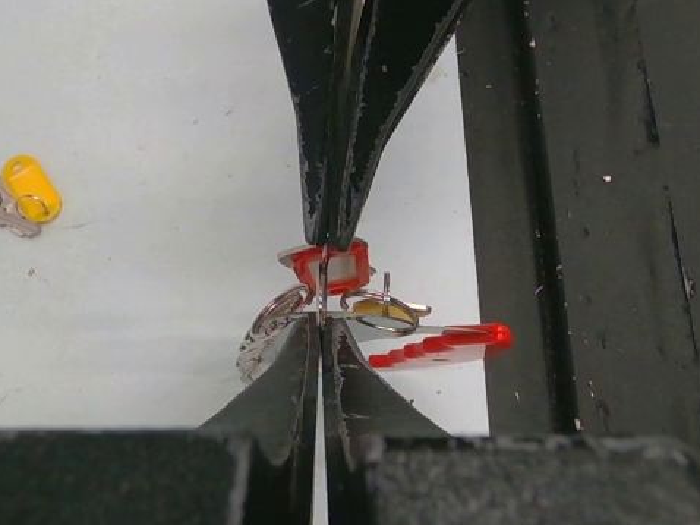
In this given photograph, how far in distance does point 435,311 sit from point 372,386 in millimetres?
207

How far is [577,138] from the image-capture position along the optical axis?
0.32 m

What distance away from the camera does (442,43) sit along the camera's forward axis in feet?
0.36

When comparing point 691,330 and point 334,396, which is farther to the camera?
point 691,330

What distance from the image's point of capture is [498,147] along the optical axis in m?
0.33

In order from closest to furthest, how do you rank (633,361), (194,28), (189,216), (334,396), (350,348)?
(334,396), (350,348), (633,361), (189,216), (194,28)

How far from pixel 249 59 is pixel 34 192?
0.15 metres

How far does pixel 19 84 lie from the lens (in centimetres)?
34.5

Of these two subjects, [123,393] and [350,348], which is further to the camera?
[123,393]

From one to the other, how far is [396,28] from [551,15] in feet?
0.92

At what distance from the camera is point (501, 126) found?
1.080 feet

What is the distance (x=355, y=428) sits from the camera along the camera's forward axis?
0.08 m

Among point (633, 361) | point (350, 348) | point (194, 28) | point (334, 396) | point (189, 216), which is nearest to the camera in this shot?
point (334, 396)

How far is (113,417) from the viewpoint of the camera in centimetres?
29.2

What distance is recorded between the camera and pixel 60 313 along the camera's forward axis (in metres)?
0.31

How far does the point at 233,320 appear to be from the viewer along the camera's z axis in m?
0.30

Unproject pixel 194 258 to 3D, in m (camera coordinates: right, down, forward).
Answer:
(-0.086, -0.002, 0.312)

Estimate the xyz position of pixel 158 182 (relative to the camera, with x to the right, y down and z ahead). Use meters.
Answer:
(-0.110, -0.046, 0.324)

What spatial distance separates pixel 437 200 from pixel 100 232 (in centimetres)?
19.0

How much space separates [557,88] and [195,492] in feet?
1.11

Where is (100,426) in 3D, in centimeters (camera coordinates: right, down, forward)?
(-13.0, 8.5, 29.1)

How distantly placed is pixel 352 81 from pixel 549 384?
0.746ft
